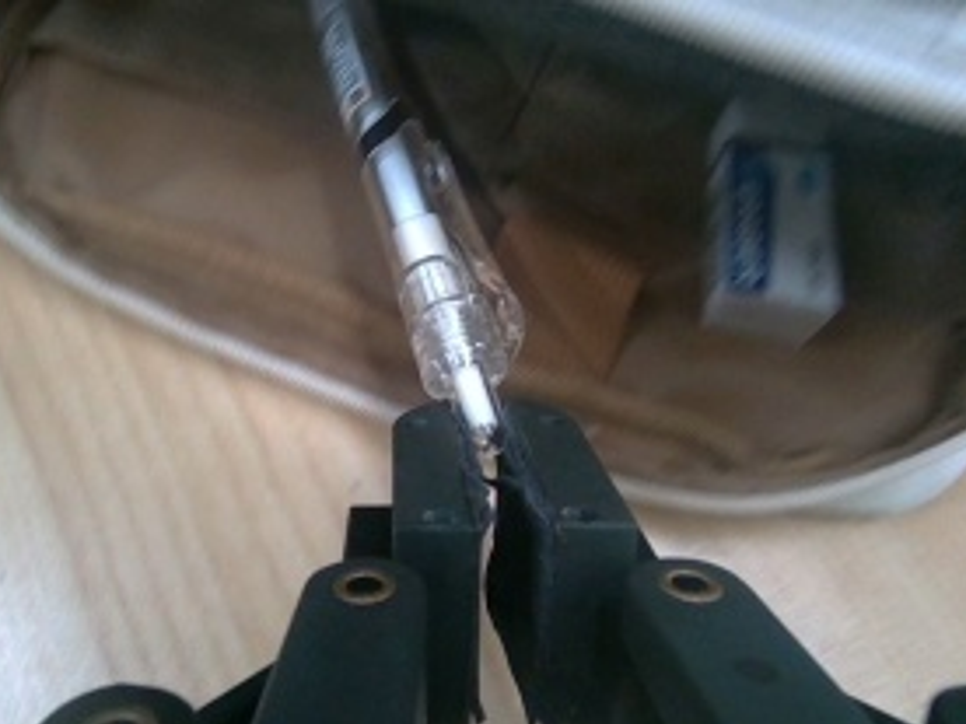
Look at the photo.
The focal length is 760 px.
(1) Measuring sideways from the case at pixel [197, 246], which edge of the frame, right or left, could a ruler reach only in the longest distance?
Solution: right
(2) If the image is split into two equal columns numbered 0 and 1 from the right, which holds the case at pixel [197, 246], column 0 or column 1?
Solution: column 1
